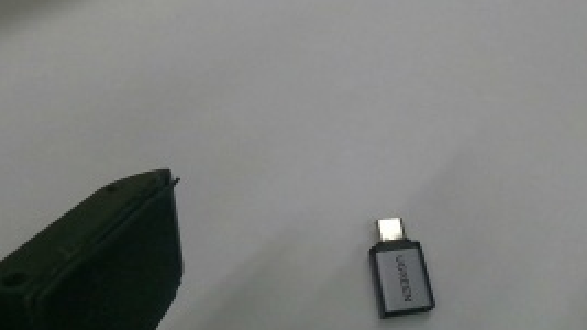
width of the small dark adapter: 0.6 inches
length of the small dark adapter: 1.1 inches
